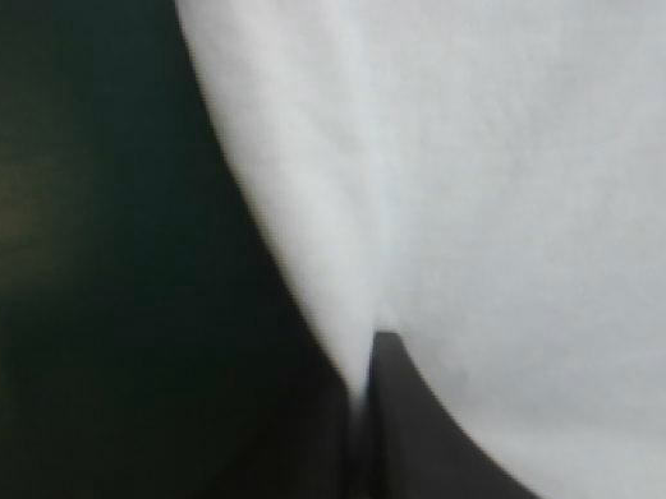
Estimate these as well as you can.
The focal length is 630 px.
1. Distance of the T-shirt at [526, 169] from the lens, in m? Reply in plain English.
The depth is 0.116 m.
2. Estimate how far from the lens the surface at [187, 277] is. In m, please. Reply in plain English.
The depth is 0.111 m.
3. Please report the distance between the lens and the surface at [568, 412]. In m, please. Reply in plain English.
0.133 m.
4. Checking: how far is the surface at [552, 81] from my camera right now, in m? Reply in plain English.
That's 0.112 m.
